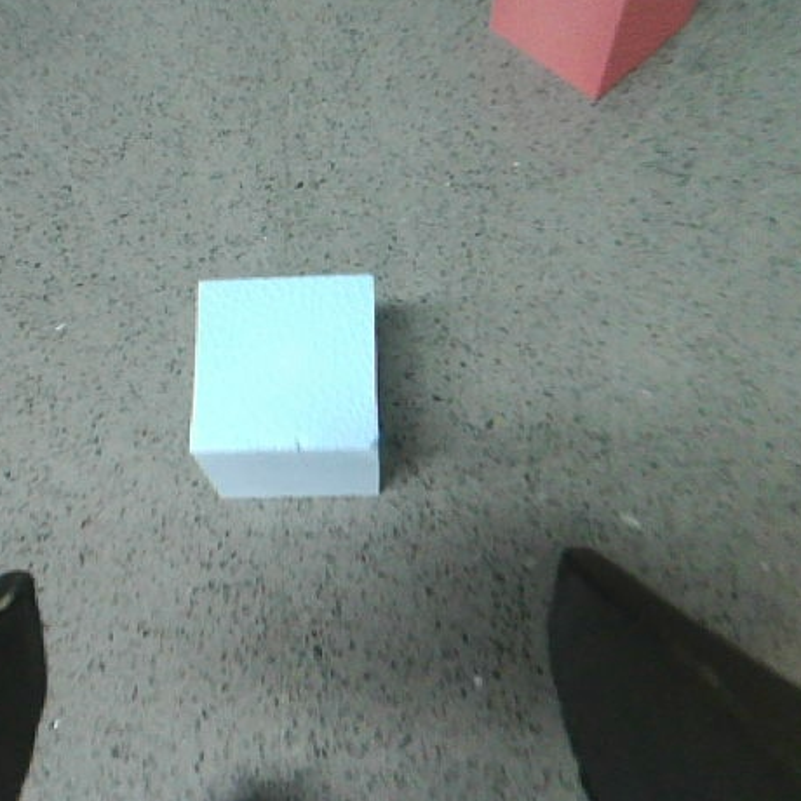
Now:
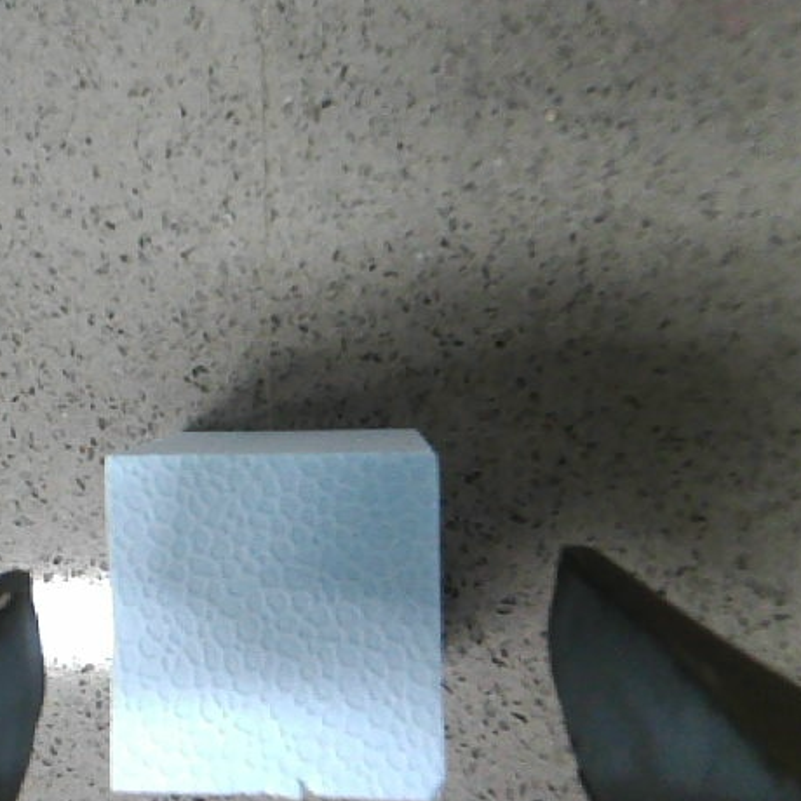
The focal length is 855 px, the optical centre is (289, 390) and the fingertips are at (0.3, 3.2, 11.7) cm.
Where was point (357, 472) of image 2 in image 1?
[331, 285]
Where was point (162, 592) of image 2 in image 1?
[224, 342]
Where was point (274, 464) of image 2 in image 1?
[287, 282]
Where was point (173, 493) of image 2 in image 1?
[232, 297]
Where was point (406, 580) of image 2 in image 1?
[356, 334]
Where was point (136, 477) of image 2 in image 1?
[213, 290]
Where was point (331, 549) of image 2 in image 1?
[316, 321]
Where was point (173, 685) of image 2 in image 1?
[227, 392]
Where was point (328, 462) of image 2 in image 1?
[316, 280]
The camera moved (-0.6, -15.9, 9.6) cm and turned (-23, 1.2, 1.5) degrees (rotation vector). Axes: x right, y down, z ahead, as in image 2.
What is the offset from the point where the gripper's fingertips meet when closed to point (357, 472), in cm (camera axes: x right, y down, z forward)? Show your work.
Match in image 1: (331, 285)
Lens distortion: small
Without the rotation = (331, 285) rotated by (23, -1.2, -1.5) degrees = (309, -104)
Disparity in y = -104 - 472 = -576 px
Pixels from centre = -104 - 390 = -494 px
Depth = (focal length * move down - pixels from centre * move ahead) / disparity = (855 * (-15.9) - (-494) * 9.6) / (-576) = (-13594.5 - (-4742.4)) / (-576) = -8852.1 / (-576) = 15.4 cm
Right of the camera = (x - centre x) * depth / focal length = (357 - 289) * 15.4 / 855 = 1.2 cm
Down from the camera = (y - centre y) * depth / focal length = (472 - 390) * 15.4 / 855 = 1.5 cm
Offset = (right, down, depth) - fingertips = (1.2, 1.5, 15.4) - (0.3, 3.2, 11.7) = (0.9, -1.7, 3.7) cm
Would closing now pinch that exact spot? no
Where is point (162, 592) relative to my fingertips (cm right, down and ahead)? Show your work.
Match in image 1: (224, 342)
Lens distortion: small
Without the rotation = (224, 342) rotated by (23, -1.2, -1.5) degrees = (191, -29)
Disparity in y = -29 - 592 = -621 px
Pixels from centre = -29 - 390 = -419 px
Depth = (focal length * move down - pixels from centre * move ahead) / disparity = (855 * (-15.9) - (-419) * 9.6) / (-621) = (-13594.5 - (-4022.4)) / (-621) = -9572.1 / (-621) = 15.4 cm
Right of the camera = (x - centre x) * depth / focal length = (162 - 289) * 15.4 / 855 = -2.3 cm
Down from the camera = (y - centre y) * depth / focal length = (592 - 390) * 15.4 / 855 = 3.6 cm
Offset = (right, down, depth) - fingertips = (-2.3, 3.6, 15.4) - (0.3, 3.2, 11.7) = (-2.6, 0.4, 3.7) cm
Would closing now pinch that exact spot? no
